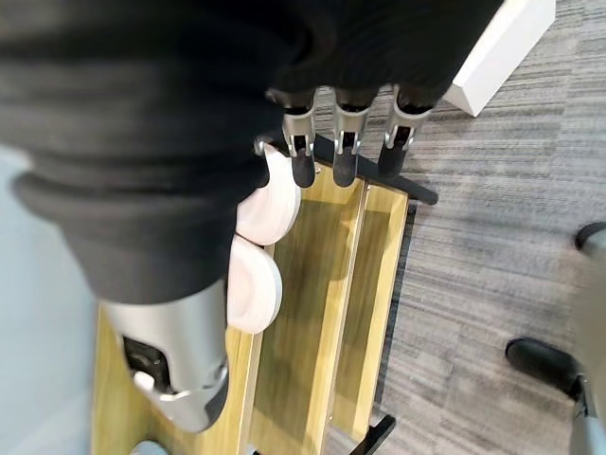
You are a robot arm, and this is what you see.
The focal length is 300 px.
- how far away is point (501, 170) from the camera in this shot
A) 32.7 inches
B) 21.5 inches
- B
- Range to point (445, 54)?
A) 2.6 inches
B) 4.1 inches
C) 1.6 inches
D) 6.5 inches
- A
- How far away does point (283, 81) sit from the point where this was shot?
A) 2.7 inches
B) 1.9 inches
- A
